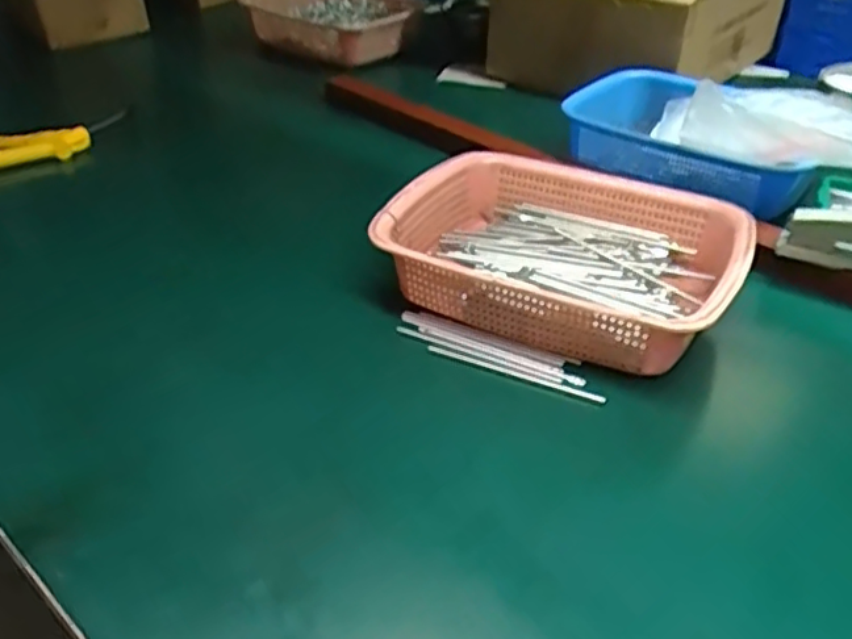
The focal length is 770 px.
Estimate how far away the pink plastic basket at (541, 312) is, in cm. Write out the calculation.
Endpoints: (374, 214), (732, 303)
Physical size ~ 32.9 cm
Size in pixels = sqrt((732 - 374)**2 + (303 - 214)**2) = 369 px
Distance = focal length * physical size / size in pixels = 770 * 32.9 / 369 = 68.7 cm
